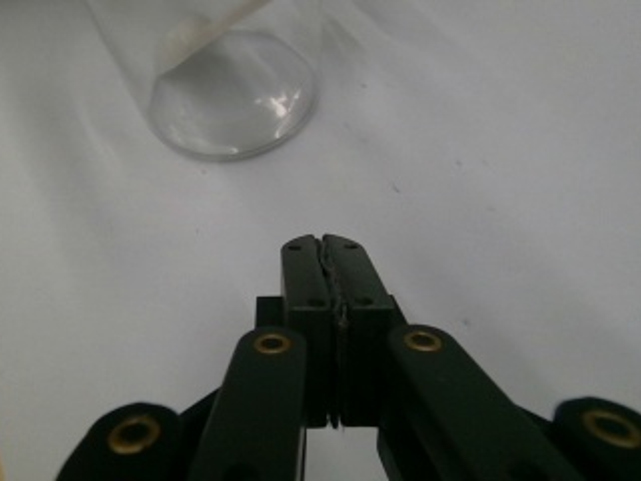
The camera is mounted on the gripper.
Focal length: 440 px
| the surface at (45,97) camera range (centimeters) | 19 |
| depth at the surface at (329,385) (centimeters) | 8 |
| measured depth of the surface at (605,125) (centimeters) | 19 |
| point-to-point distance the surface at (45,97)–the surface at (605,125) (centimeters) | 24 |
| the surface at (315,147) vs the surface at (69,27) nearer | surface at (315,147) |
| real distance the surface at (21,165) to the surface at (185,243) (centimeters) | 8 |
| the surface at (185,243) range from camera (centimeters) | 16 |
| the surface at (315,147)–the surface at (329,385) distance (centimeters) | 12 |
